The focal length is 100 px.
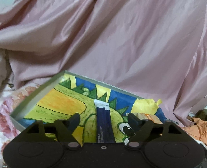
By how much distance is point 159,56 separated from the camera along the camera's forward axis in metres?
0.35

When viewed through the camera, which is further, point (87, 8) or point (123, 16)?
point (123, 16)

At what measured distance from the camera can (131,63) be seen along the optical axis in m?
0.39

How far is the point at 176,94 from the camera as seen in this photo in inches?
18.59

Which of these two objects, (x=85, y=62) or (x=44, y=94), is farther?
(x=85, y=62)

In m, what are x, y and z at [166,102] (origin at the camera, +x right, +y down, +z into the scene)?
(0.345, 0.095, 0.482)

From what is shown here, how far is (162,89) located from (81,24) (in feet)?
1.46

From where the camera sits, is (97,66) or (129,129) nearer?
(129,129)

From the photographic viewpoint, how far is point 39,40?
213 millimetres

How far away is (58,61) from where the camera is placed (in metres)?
0.33

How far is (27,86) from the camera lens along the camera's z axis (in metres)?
0.24

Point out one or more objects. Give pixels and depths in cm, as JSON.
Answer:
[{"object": "dark blue stick pack", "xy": [104, 123], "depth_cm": 20.8}, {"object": "tray", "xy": [38, 91], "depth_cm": 20.6}]

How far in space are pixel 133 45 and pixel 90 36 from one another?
169mm

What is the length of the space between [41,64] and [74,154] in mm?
339

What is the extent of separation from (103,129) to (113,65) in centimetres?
27.8

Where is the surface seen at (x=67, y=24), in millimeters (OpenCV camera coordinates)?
(-105, -175, 254)

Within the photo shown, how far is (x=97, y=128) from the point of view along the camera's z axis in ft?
0.64

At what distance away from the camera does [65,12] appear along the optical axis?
0.23 metres
